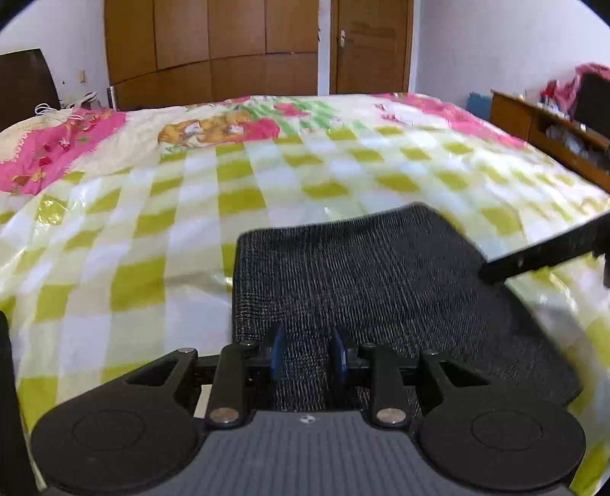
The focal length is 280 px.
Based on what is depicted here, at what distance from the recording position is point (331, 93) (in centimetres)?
248.4

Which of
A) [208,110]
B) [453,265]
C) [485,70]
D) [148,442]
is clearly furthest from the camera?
[485,70]

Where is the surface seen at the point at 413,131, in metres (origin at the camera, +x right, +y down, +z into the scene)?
(0.238, -0.299, 0.559)

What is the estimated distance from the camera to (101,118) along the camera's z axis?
2.597 ft

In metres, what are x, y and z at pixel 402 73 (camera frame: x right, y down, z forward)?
(1.028, -2.057, 2.440)

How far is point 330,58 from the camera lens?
2243 mm

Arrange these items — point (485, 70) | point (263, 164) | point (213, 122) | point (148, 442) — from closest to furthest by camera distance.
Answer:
point (148, 442) < point (263, 164) < point (213, 122) < point (485, 70)

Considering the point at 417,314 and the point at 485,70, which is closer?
the point at 417,314

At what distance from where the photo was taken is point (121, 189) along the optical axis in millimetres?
379

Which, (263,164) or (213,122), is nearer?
(263,164)

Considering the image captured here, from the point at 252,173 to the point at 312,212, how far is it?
0.473 feet

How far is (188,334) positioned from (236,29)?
227.1 centimetres

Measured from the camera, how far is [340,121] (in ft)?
1.88

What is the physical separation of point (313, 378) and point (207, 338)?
9.3cm

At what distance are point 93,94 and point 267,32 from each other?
1322 mm

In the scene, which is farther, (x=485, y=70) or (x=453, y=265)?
(x=485, y=70)

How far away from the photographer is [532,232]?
0.991ft

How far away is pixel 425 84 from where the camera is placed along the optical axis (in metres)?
2.37

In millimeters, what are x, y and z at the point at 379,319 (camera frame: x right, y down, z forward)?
(42, 32, 161)

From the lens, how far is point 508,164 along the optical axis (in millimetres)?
473

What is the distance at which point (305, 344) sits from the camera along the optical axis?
14.5 cm

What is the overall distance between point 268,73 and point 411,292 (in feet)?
7.39

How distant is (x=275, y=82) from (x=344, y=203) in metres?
2.08
